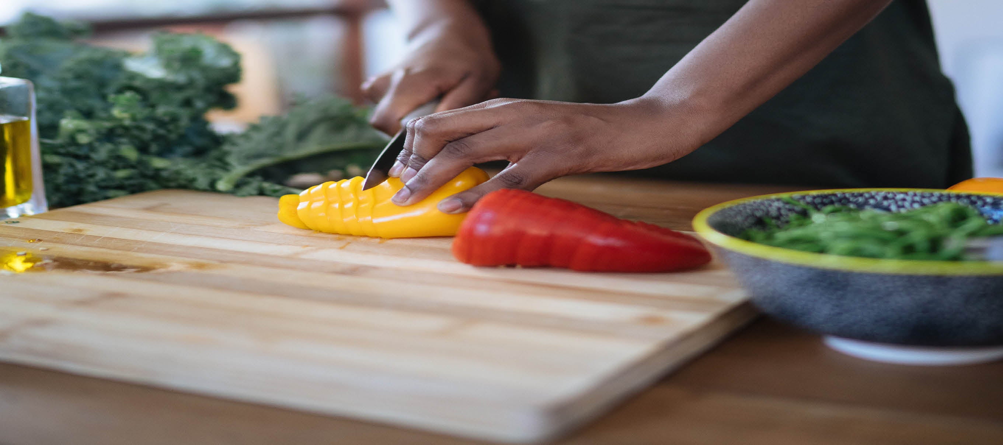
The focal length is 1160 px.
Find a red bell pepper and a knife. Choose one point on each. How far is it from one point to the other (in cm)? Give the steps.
Red bell pepper: pixel (569, 237), depth ≈ 62.7 cm
Knife: pixel (394, 148), depth ≈ 75.1 cm
Gap in the image plane ≈ 11.9 cm
Depth gap = 75.1 − 62.7 = 12.4 cm
Straight-line distance = √(gap in the image plane² + depth gap²) = √(11.9² + 12.4²) = 17.2 cm
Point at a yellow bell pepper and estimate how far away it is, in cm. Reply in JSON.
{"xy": [375, 208], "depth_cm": 71.6}
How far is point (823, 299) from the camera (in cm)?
51.6
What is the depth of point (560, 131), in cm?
70.4
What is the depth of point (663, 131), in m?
0.719
